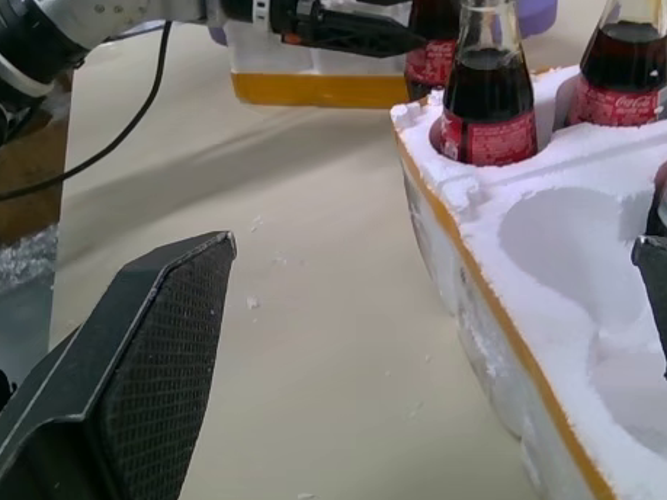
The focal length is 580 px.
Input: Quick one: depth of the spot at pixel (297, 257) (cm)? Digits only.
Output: 40.7
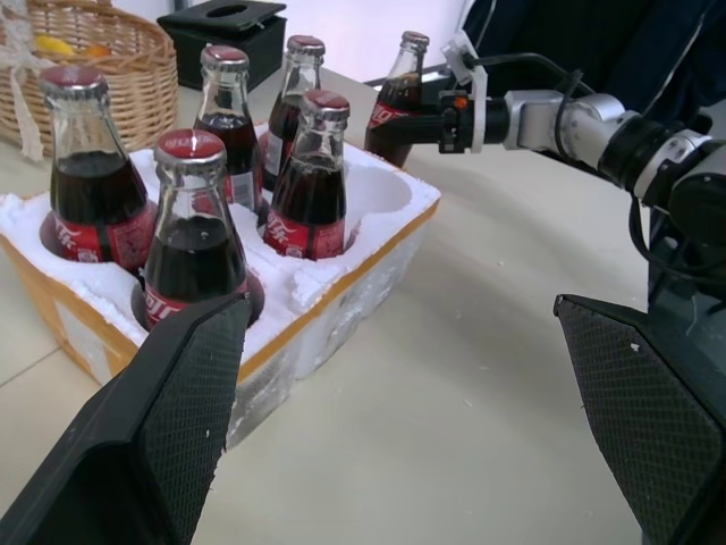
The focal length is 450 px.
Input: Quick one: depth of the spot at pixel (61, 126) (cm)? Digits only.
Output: 21.0
